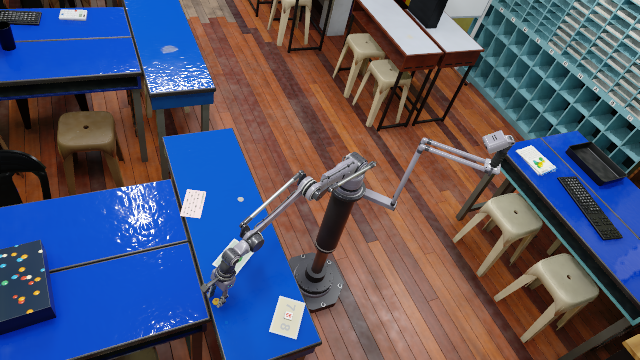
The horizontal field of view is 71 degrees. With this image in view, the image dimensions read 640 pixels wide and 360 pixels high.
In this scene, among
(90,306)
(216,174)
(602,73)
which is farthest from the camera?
(602,73)

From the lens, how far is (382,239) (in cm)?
298.3

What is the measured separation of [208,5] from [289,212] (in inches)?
105.79

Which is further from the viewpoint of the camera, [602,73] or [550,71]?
[550,71]

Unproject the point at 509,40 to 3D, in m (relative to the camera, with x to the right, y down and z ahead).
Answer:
(1.711, -1.260, 4.030)

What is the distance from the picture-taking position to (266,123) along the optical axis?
3.52 m

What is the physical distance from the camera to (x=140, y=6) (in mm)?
2905

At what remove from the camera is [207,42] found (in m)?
4.09

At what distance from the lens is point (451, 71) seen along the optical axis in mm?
4615

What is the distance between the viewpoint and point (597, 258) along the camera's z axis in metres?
2.27

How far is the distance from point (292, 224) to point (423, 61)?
154.8 cm

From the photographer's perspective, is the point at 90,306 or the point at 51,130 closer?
the point at 90,306

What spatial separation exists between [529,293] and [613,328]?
65.1cm

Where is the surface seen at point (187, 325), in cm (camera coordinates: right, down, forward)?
(-47.5, 52.2, 160.0)

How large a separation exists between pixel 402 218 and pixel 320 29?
245.1cm

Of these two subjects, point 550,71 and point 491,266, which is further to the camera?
point 550,71

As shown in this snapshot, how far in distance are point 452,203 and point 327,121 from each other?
1.19 m

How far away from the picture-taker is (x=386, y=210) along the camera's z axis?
10.372ft

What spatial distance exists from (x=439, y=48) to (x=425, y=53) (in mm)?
168

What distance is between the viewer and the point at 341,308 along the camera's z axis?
2.59 meters

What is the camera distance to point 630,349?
1852mm

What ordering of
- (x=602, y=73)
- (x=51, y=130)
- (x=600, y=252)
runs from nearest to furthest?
(x=600, y=252) < (x=51, y=130) < (x=602, y=73)

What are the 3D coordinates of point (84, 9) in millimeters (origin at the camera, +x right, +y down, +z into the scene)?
(-1456, -1054, 2759)
